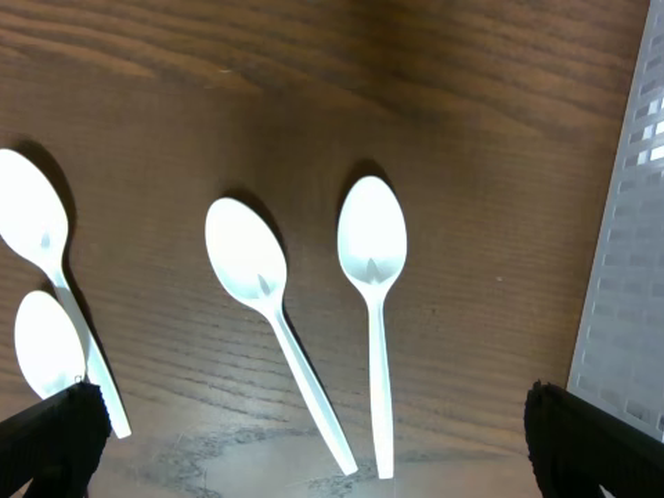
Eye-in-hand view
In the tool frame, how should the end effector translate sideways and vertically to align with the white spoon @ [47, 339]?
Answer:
Left by 14.1 cm, down by 7.7 cm.
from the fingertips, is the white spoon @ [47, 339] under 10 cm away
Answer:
No.
